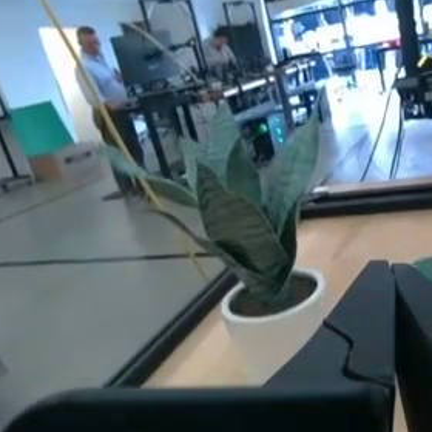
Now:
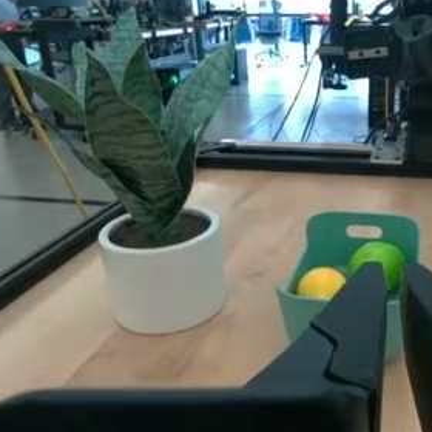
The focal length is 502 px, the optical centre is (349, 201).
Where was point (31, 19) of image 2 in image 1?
[136, 95]
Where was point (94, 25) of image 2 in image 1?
[188, 91]
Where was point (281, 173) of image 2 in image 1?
[376, 215]
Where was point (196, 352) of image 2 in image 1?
hidden
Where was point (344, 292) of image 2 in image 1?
on the gripper
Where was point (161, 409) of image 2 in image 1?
on the gripper
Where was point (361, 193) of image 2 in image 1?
out of view
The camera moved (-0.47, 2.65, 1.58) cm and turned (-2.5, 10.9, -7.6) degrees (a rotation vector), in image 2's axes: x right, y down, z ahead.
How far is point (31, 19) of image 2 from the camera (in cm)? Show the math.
Match in image 1: (136, 95)
Lens distortion: too large to triangulate
Depth by eye ≈ 348.7 cm
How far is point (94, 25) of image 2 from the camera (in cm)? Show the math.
Match in image 1: (188, 91)
Lens distortion: small
Without the rotation = (188, 91) rotated by (2.5, -10.9, 7.6) degrees = (92, 29)
Disparity in y = 29 − 25 = 4 px, too small to triangulate
Depth by eye ≈ 353.9 cm
